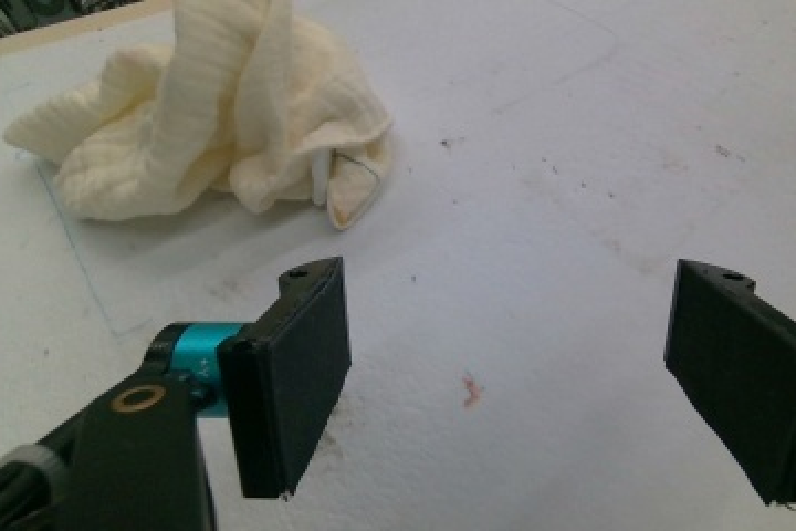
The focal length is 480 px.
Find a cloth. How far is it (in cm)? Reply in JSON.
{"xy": [215, 122], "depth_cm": 18.5}
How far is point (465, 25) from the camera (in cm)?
33.6
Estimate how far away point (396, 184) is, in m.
0.235
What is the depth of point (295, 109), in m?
0.201
